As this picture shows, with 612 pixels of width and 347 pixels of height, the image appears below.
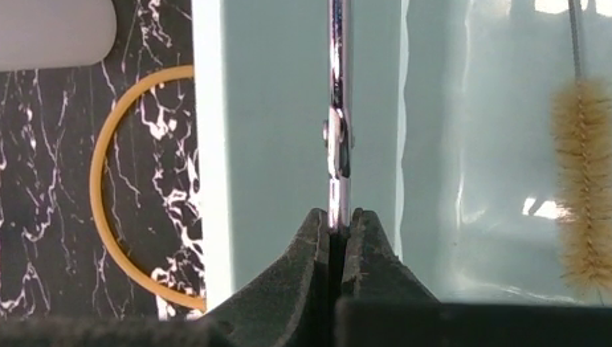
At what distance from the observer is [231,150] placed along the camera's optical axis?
16.3 cm

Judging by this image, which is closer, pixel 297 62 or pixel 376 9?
pixel 297 62

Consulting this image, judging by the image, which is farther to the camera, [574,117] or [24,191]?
[24,191]

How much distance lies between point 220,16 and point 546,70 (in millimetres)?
152

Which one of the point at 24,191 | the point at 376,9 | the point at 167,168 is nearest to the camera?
the point at 376,9

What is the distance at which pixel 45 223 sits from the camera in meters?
0.474

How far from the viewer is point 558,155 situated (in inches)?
9.50

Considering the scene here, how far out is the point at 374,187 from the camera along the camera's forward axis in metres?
0.241

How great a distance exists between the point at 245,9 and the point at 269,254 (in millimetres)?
74

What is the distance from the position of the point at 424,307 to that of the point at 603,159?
23.1 centimetres

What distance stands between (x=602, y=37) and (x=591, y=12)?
0.037ft

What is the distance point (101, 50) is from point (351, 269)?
330 mm

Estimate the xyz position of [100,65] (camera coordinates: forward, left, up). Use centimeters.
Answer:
(40.0, 13.6, 7.3)

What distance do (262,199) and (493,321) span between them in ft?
0.477

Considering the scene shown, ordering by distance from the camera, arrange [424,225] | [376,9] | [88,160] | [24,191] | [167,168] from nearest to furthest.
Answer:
[376,9] → [424,225] → [167,168] → [88,160] → [24,191]

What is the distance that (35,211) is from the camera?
0.477 metres

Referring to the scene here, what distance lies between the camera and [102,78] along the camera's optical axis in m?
0.401

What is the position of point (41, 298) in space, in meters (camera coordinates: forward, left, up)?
(0.501, 0.214, -0.102)

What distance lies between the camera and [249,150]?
0.169m

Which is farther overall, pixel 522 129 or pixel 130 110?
pixel 130 110

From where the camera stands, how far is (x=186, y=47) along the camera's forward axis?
35.4cm

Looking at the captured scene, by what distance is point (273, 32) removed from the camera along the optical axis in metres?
0.166

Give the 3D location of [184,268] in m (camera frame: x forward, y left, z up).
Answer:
(0.399, 0.080, -0.063)
